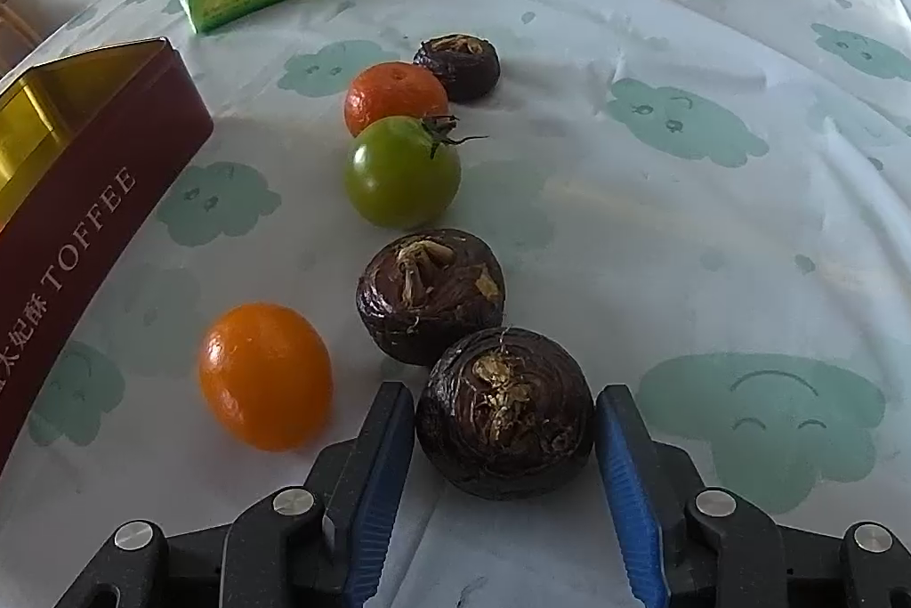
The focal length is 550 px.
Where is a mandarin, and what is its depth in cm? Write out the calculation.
Pixel: (390, 96)
Endpoints: (342, 105), (442, 83)
Size in pixels = sqrt((442 - 342)^2 + (105 - 83)^2) = 102 px
Real size ≈ 3.7 cm
Distance from the camera = focal length * real size / size in pixels = 550 * 3.7 / 102 = 20.0 cm
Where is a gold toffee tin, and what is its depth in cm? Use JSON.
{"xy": [81, 188], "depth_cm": 16.4}
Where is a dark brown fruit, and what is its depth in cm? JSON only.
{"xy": [505, 424], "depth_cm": 10.7}
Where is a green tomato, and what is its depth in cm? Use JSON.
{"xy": [401, 172], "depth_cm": 15.5}
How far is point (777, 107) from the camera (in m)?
0.197
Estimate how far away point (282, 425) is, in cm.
11.7
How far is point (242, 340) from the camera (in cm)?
12.0
